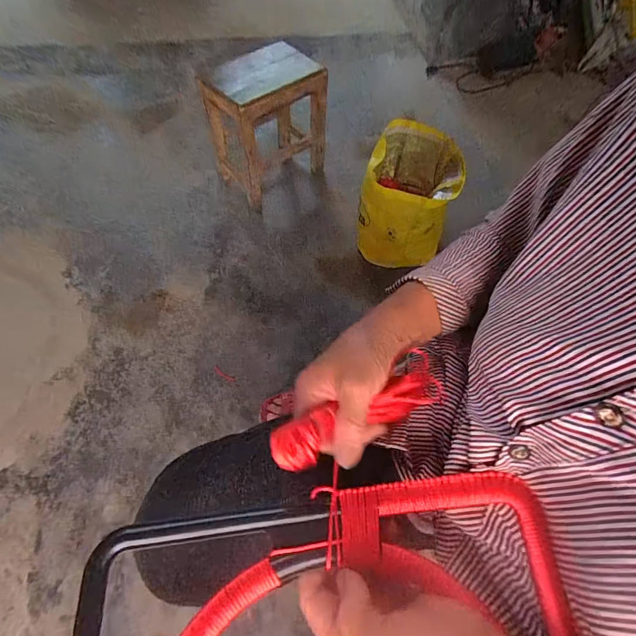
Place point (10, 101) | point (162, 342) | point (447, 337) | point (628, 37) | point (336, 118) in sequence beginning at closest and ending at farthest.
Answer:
1. point (447, 337)
2. point (162, 342)
3. point (336, 118)
4. point (628, 37)
5. point (10, 101)

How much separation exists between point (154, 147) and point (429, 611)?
4.244ft

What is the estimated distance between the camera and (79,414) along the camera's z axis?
2.447ft

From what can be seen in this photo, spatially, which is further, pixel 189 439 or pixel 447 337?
pixel 189 439

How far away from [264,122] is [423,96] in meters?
0.592

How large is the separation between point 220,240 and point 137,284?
0.808 ft

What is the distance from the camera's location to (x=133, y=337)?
0.854 metres

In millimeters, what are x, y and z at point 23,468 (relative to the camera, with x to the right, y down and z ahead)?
(-562, 287, 687)

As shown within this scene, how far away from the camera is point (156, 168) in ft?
3.803

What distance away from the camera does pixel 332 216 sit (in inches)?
44.55

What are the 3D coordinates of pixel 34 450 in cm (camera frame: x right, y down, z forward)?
(-54.9, 25.7, 69.8)

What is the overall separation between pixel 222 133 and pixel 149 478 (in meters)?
0.862

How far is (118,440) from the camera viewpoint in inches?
28.46

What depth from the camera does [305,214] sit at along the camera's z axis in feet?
3.624

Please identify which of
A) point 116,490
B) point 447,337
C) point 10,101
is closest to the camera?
point 447,337

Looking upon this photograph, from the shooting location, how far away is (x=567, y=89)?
4.494 feet

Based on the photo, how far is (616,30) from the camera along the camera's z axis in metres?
1.230

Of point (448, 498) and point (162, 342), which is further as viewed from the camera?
point (162, 342)

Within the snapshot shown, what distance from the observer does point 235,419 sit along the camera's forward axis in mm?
765

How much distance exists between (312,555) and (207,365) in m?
0.606

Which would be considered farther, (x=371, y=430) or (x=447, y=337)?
(x=447, y=337)

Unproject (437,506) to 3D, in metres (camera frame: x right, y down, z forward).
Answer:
(0.091, 0.145, 0.276)

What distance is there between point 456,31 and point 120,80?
1434mm
